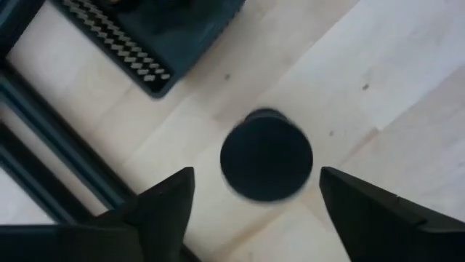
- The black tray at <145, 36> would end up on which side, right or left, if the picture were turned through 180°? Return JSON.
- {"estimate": "right"}
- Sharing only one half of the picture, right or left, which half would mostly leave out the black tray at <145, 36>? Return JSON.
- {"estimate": "right"}
